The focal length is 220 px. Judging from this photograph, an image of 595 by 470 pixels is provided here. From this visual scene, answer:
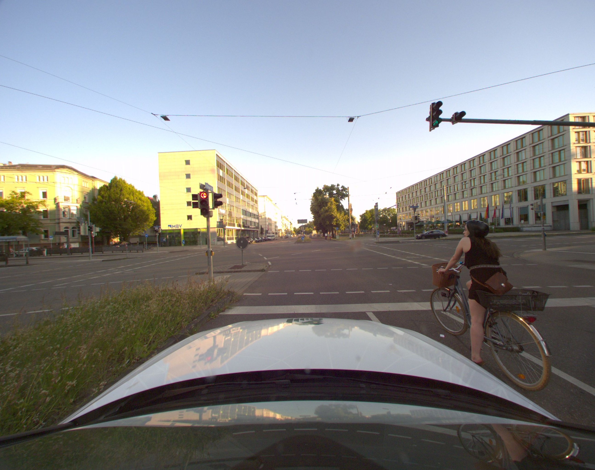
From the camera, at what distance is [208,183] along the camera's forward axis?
7.98m

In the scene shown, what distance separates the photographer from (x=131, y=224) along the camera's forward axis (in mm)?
47132

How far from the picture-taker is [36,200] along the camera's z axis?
43.3 meters

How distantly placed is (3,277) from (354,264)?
2023cm

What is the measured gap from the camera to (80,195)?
4767cm

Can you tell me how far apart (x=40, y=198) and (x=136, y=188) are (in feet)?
51.1

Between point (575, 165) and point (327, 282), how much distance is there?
6590cm

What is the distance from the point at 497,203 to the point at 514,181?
27.6 feet

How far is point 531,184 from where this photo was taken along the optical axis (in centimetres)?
5170

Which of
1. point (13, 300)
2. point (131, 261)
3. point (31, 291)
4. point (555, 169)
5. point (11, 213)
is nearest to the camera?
point (13, 300)

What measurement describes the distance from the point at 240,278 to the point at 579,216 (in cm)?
6743

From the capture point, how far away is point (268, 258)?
49.9 feet

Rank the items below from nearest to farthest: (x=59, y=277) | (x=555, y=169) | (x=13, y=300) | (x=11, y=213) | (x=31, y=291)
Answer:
(x=13, y=300)
(x=31, y=291)
(x=59, y=277)
(x=11, y=213)
(x=555, y=169)

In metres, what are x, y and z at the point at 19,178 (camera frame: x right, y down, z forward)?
(-54.23, -10.55, 42.83)

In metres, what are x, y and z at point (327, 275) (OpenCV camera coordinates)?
(0.99, 1.58, 8.51)

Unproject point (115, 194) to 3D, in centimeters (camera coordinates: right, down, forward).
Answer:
(-3816, -796, 4564)

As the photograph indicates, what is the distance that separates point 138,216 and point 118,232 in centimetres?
517

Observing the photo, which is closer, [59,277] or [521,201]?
[59,277]

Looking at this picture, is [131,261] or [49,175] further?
[49,175]

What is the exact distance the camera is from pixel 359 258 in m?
13.8

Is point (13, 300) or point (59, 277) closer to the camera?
point (13, 300)

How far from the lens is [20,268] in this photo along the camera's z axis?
1696cm

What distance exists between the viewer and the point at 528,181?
172 feet
